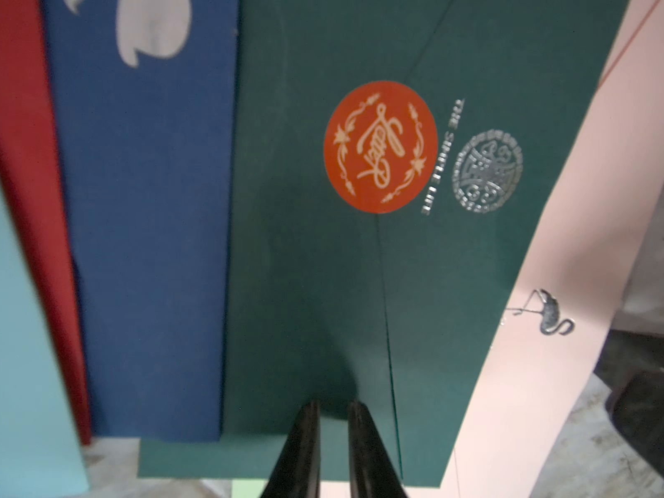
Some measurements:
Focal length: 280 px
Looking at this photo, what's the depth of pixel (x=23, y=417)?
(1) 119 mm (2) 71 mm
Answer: (2) 71 mm
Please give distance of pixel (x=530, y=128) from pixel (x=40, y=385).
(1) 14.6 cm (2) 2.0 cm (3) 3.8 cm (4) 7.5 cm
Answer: (1) 14.6 cm
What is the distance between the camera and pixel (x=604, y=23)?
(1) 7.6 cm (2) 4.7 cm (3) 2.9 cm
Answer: (1) 7.6 cm
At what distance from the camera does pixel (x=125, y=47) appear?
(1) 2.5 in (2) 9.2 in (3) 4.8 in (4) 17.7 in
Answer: (1) 2.5 in
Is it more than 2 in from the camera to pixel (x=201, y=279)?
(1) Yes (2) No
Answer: (1) Yes
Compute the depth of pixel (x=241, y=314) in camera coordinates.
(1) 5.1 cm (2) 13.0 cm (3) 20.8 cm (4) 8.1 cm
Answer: (4) 8.1 cm
